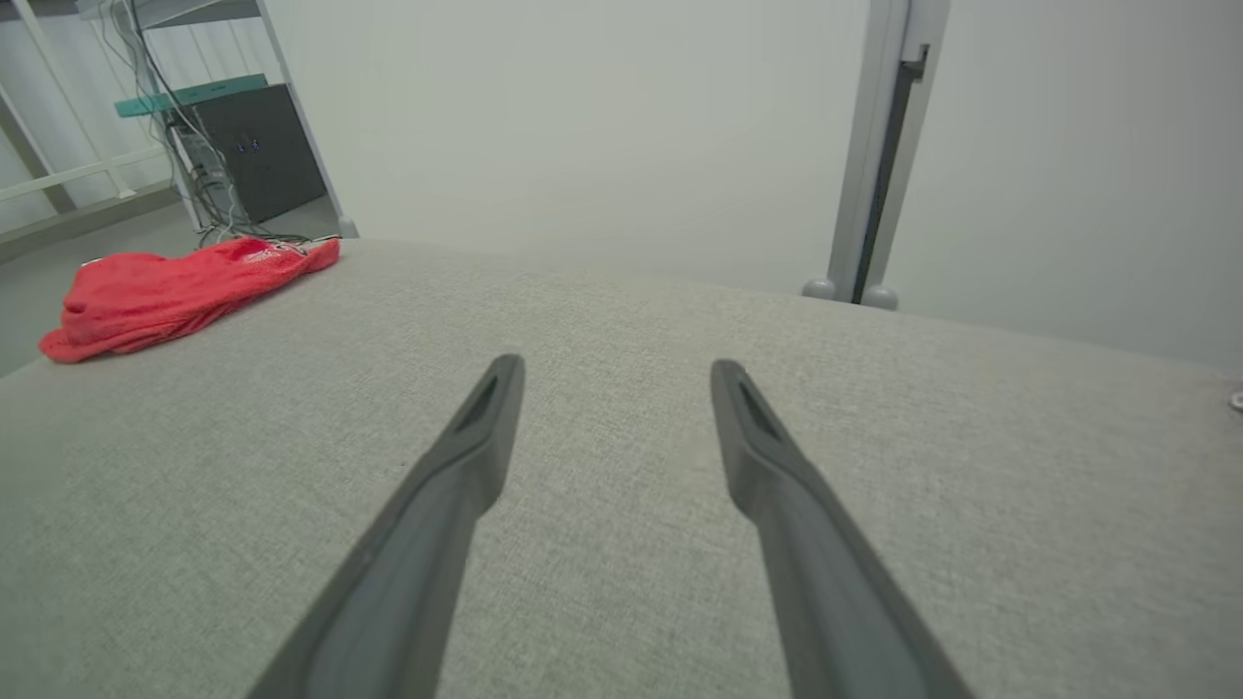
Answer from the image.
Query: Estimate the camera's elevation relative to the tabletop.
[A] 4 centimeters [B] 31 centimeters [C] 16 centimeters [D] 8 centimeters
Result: C
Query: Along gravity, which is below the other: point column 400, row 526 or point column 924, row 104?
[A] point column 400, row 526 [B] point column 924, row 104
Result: B
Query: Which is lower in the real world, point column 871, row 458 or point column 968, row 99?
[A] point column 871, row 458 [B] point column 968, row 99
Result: A
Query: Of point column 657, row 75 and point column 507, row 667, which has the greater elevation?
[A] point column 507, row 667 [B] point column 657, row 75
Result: B
